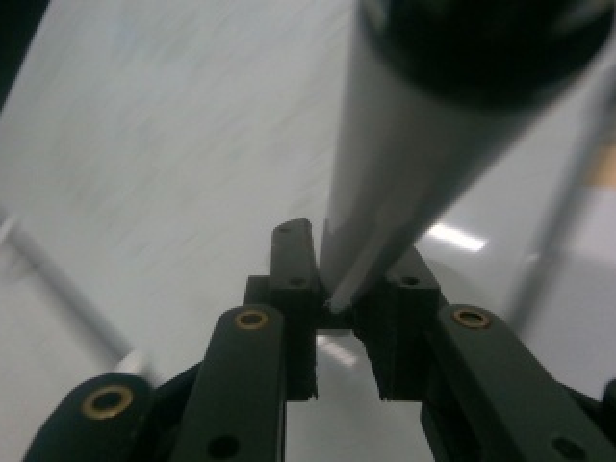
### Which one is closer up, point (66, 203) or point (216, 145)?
point (216, 145)

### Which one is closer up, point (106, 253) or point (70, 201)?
point (106, 253)

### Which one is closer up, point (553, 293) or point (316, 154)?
point (316, 154)

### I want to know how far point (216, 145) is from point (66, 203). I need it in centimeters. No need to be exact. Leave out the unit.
12

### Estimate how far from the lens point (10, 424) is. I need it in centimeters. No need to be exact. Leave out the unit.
19

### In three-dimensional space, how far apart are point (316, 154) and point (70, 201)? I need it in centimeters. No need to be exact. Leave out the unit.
16

